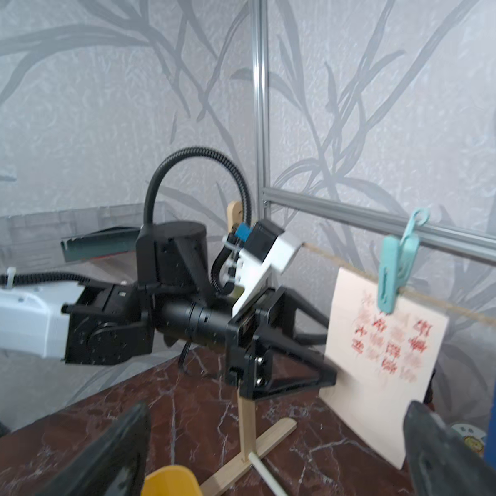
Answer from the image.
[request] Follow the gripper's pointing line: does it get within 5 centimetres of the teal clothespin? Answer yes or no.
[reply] No
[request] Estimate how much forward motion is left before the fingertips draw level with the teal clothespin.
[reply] 12.4 centimetres
